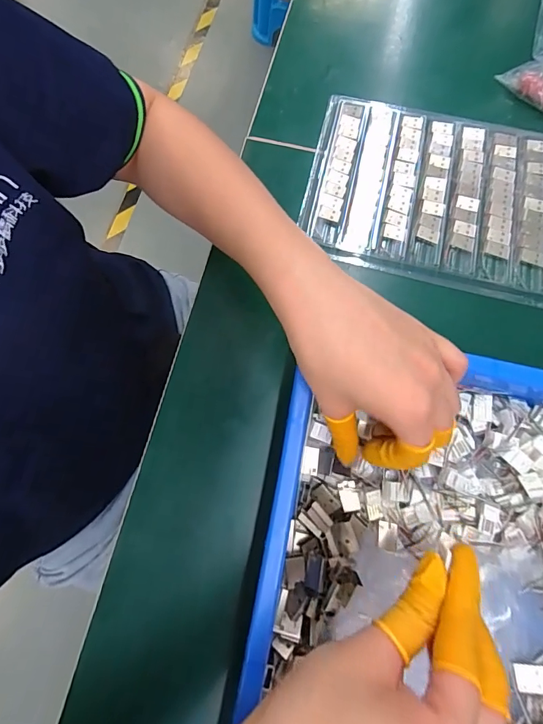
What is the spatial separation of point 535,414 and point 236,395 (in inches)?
8.15

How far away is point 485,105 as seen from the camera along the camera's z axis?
1.263ft

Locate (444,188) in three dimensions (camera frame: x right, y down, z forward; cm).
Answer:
(15.2, -16.0, 34.9)

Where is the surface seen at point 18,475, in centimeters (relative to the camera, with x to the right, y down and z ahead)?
(-14.3, 5.5, 25.7)

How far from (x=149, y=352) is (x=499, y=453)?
1.000 ft

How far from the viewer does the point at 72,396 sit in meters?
0.288

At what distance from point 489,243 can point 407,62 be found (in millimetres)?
224

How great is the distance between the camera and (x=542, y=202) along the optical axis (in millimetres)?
346

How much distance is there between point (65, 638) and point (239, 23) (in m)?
2.062

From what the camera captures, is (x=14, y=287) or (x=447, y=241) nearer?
(x=14, y=287)

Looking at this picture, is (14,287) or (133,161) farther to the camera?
(133,161)

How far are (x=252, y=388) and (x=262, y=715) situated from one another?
0.179m

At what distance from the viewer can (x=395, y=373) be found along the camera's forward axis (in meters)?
0.228

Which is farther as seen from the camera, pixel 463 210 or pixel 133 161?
pixel 463 210

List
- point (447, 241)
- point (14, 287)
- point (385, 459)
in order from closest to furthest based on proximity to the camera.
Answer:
point (14, 287) < point (385, 459) < point (447, 241)

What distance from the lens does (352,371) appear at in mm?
231

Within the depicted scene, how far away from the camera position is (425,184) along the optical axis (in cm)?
34.9

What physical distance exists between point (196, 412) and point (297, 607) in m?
0.135

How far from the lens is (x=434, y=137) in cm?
35.2

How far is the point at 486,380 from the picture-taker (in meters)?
0.294

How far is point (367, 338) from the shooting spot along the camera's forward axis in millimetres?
228

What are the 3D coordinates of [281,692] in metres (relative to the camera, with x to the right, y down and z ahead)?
(0.003, 0.130, 0.223)

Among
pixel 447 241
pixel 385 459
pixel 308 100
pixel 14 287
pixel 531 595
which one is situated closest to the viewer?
pixel 14 287
